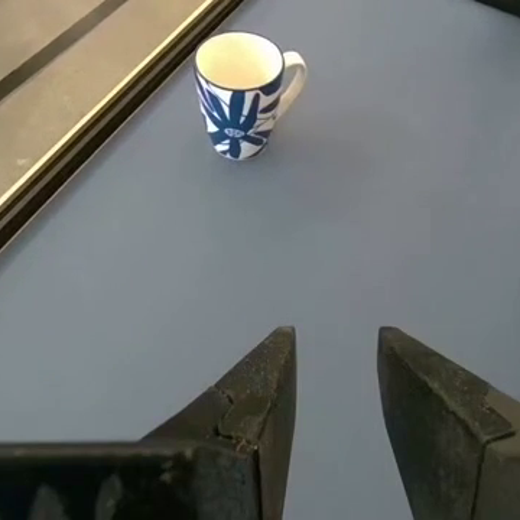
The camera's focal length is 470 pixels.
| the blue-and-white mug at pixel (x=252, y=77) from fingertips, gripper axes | left: 5.5 cm, then up: 7.1 cm, then forward: 39.4 cm |
